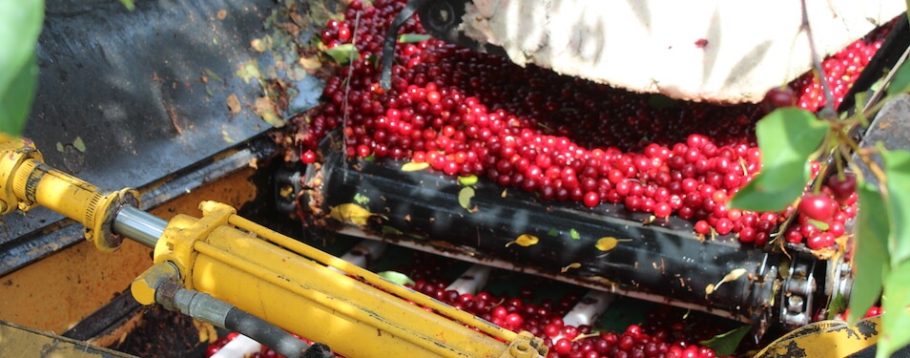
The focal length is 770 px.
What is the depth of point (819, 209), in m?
1.002
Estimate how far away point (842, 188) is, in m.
1.028
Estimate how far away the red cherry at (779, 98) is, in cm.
127.5
